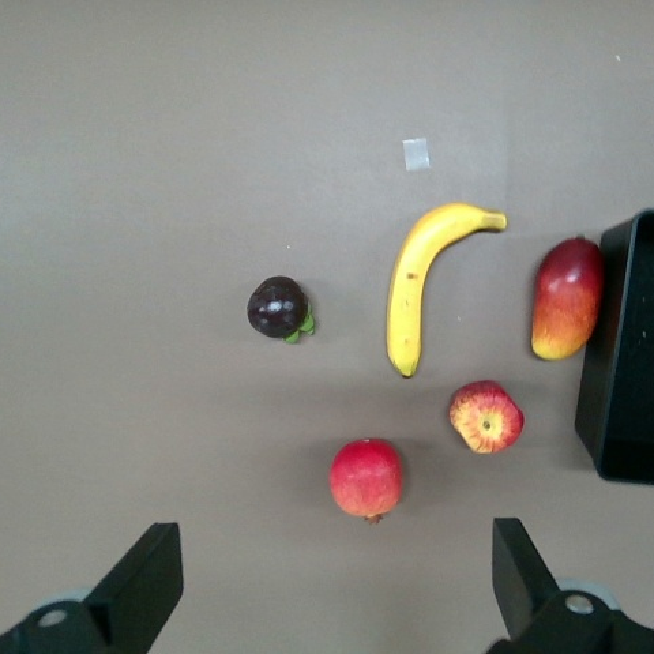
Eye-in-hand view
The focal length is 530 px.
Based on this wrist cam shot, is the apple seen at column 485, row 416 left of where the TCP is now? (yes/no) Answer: No
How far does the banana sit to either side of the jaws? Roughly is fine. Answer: 83 mm to the right
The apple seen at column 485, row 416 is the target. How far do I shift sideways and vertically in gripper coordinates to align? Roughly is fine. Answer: 118 mm to the right and 48 mm down
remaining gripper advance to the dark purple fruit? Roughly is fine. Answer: Around 357 mm
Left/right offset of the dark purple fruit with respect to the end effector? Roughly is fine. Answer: 81 mm to the left
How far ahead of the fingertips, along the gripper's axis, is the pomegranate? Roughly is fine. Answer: Around 350 mm
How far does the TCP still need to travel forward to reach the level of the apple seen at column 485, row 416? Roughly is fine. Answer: Around 341 mm
